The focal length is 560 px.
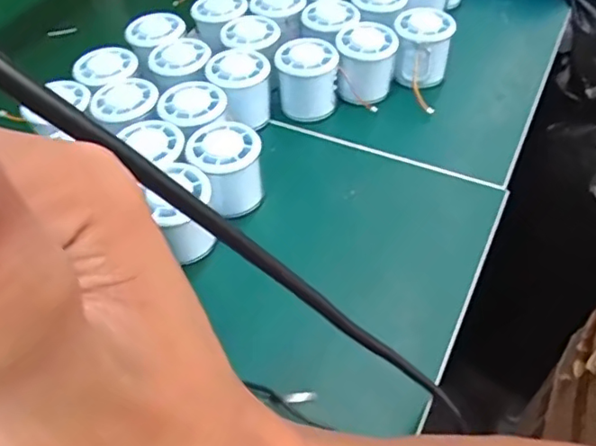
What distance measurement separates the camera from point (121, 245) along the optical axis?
114mm

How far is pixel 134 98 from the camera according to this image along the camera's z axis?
0.48 m

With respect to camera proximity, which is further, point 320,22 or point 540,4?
point 540,4

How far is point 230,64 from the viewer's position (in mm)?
507

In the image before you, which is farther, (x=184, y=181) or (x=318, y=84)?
(x=318, y=84)

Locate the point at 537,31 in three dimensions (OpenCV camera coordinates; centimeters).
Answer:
(26.7, -21.4, 63.2)

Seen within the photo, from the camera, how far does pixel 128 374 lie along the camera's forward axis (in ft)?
0.31

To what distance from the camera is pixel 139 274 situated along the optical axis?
0.376 feet

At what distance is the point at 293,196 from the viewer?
0.47m

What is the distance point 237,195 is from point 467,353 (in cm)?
72.2

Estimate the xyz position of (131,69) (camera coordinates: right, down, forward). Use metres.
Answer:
(-0.150, -0.139, 0.511)

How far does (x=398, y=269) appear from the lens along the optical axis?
0.43m

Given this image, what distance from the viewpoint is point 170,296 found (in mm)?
121

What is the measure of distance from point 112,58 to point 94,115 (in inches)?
3.04

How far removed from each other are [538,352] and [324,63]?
28.00 inches

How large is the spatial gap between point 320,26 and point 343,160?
143mm

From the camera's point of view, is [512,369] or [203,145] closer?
[203,145]

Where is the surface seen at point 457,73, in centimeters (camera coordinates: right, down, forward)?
(16.1, -15.1, 56.9)

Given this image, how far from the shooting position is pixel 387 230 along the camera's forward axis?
45.1 centimetres

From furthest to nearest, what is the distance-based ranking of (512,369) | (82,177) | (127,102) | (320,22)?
1. (512,369)
2. (320,22)
3. (127,102)
4. (82,177)

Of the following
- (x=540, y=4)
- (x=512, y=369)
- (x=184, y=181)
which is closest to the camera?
(x=184, y=181)

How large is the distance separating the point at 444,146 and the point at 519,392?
68.2 centimetres

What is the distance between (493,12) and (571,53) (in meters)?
0.11
